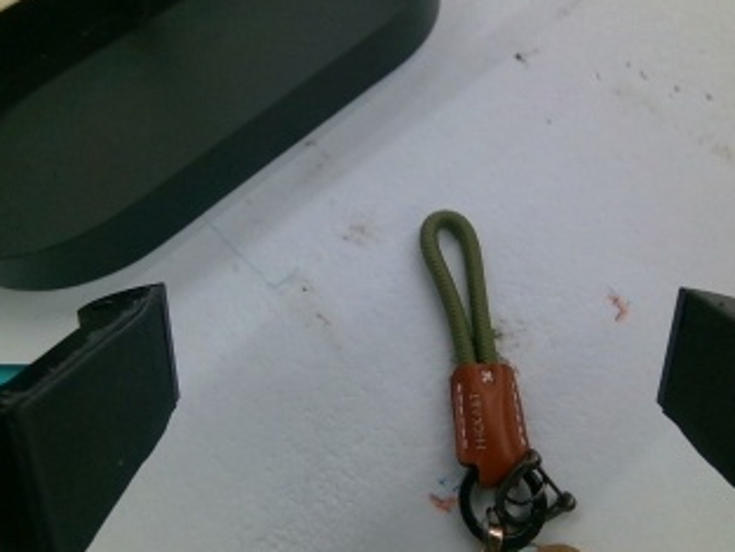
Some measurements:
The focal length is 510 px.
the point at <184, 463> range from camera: 18 cm
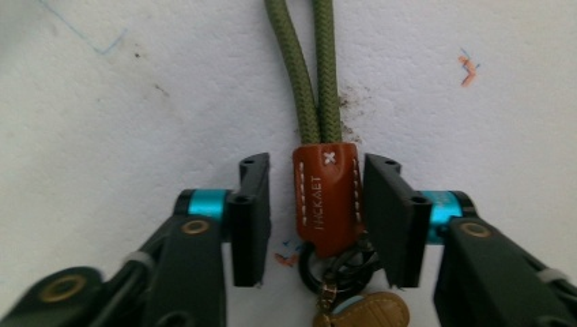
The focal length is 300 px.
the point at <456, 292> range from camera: 6 cm
